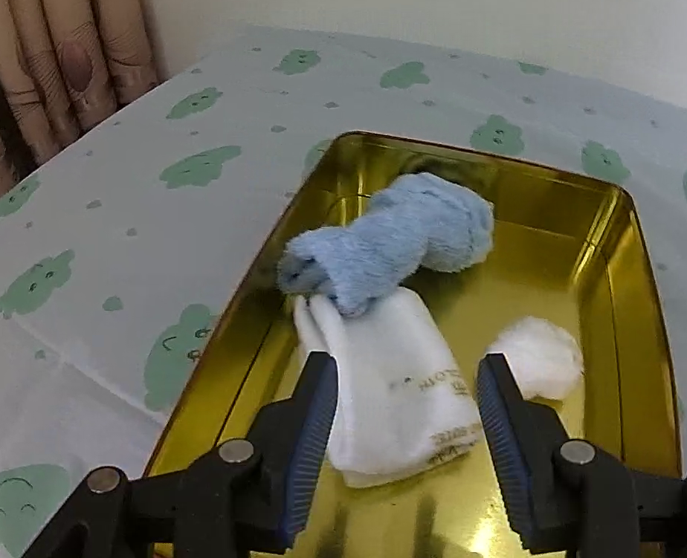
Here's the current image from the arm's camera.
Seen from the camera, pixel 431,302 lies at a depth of 0.234 m.
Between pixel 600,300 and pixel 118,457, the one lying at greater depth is pixel 600,300.
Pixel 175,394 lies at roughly 0.206 m from the camera.
